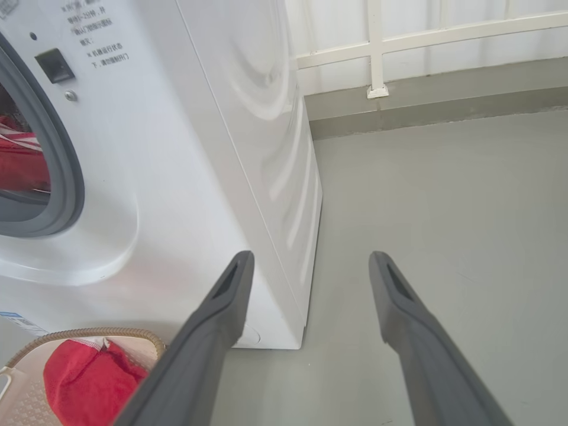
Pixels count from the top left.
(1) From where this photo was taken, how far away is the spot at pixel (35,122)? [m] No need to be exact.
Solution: The camera is 0.24 m from the spot at pixel (35,122).
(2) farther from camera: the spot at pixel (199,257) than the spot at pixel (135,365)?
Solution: no
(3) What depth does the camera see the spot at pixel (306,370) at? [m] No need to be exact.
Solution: About 0.43 m from the camera.
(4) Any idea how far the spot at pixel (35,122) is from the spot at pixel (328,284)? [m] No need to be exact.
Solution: 0.45 m or so.
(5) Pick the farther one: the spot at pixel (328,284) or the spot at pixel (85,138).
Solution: The spot at pixel (328,284) sits farther back.
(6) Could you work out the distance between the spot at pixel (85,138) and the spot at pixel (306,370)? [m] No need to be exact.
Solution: They're about 0.40 m apart.
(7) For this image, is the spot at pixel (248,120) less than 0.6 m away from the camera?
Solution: yes
